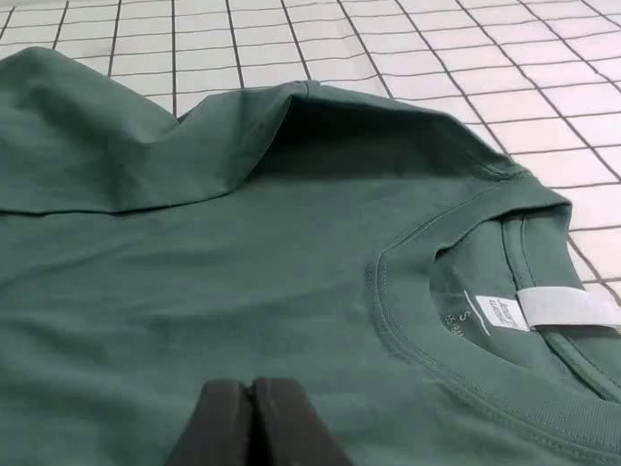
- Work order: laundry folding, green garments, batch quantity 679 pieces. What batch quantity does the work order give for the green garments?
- The batch quantity is 679 pieces.
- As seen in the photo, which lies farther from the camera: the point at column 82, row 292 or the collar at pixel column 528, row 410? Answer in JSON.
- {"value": "point at column 82, row 292"}
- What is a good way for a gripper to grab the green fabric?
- Pinch a raised fold gently.
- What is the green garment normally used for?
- It is worn to cover the upper body.
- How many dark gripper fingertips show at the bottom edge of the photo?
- There are two dark fingertips.
